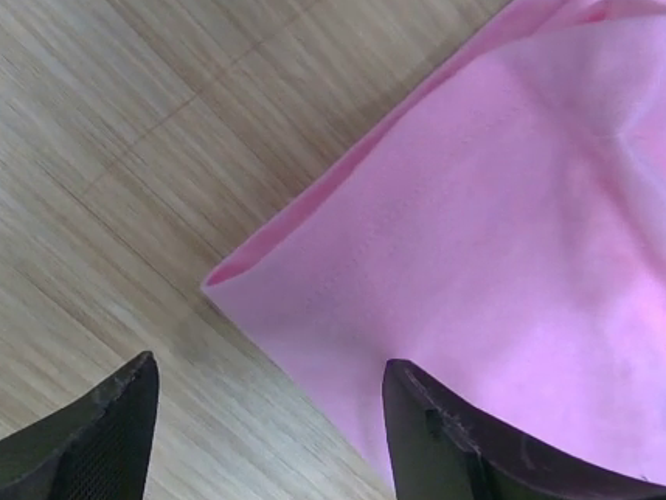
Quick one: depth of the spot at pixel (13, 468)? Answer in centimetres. ~7.6 centimetres
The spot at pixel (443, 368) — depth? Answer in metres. ~0.171 metres
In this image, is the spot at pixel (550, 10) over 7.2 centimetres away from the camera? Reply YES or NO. YES
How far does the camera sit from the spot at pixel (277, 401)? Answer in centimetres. ~16.8 centimetres
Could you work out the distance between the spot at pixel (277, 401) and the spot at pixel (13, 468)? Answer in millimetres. ~97 millimetres
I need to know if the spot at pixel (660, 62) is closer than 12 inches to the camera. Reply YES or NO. YES
